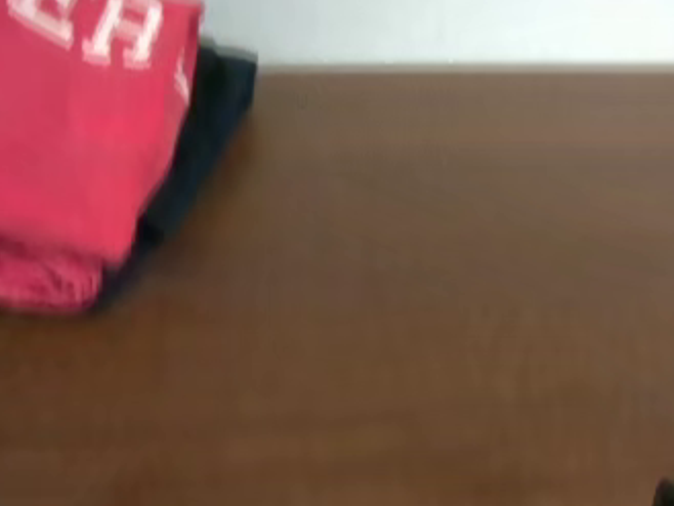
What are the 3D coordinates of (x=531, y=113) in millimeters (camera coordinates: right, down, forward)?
(150, -107, 518)

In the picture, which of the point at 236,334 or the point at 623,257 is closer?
the point at 236,334

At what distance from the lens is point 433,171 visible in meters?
0.446

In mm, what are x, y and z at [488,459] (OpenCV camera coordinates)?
(61, 83, 264)

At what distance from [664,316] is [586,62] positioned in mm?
336

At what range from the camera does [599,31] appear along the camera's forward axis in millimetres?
583

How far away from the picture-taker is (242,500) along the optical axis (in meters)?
0.246

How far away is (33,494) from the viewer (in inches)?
9.66

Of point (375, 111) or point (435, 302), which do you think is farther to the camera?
point (375, 111)

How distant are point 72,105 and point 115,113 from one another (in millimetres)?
21

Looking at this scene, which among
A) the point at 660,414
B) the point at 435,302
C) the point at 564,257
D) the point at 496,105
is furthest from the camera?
the point at 496,105

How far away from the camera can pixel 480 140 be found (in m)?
0.482

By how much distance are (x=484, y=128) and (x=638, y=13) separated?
20.1cm

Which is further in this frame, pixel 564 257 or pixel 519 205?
pixel 519 205

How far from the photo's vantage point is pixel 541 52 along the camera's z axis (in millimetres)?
592

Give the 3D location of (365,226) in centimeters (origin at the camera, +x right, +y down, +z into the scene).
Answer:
(1.7, -1.5, 39.2)

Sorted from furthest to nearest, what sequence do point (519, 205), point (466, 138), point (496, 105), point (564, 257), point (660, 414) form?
point (496, 105)
point (466, 138)
point (519, 205)
point (564, 257)
point (660, 414)

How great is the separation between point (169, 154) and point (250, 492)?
0.192 meters

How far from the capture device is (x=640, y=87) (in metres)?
0.566

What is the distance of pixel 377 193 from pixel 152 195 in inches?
5.52

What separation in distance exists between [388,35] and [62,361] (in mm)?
397

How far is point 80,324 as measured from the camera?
32.0 cm

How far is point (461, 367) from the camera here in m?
0.304
